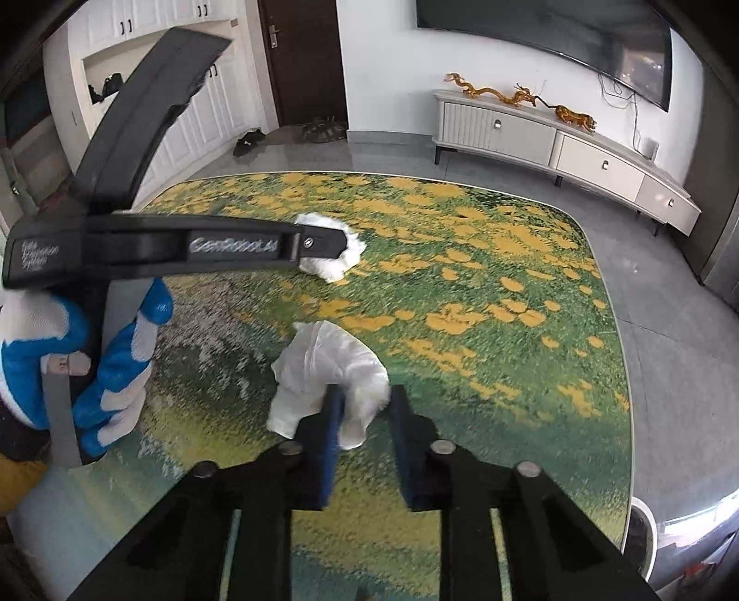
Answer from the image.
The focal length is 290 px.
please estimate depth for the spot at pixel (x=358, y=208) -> It's about 0.237 meters away.
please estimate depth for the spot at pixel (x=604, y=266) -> It's about 0.822 meters away.
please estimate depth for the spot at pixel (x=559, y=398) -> It's about 0.120 meters away.
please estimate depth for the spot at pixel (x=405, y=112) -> It's about 1.371 meters away.
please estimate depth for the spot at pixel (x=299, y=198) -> It's about 0.261 meters away.
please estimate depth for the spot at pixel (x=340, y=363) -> It's about 0.125 meters away.
